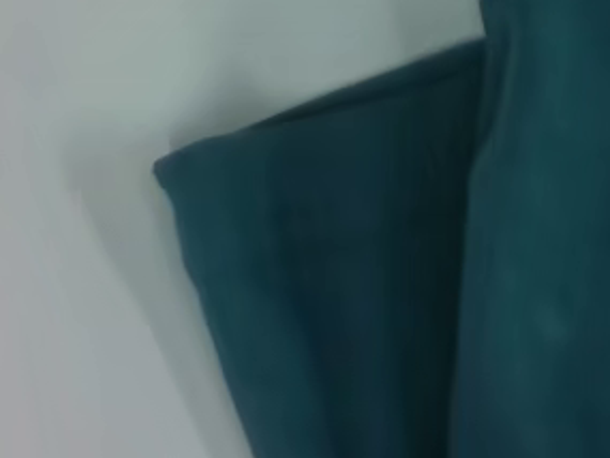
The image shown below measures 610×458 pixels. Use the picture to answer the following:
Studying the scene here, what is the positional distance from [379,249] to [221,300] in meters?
0.027

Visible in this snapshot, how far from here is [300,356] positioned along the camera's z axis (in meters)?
0.209

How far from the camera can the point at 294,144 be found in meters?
0.211

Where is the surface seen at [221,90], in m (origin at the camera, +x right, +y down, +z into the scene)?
(-0.014, -0.023, 0.219)

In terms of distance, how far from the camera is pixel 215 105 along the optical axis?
0.715 feet

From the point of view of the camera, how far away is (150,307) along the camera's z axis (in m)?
0.212

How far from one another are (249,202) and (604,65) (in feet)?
0.200

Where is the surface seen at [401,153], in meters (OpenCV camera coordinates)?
(0.016, -0.013, 0.214)

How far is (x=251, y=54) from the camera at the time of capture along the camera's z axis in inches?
8.67

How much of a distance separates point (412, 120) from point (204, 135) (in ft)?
0.114

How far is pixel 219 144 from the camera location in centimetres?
21.0

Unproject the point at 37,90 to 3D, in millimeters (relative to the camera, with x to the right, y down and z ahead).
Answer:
(-44, -23, 216)

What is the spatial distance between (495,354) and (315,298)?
30 millimetres

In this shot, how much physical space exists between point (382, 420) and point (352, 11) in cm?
7.0

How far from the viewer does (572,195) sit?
206mm

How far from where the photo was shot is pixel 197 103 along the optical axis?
21.8 cm

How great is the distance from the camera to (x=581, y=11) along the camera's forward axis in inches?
8.09

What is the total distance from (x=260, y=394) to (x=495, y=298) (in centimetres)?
4.0
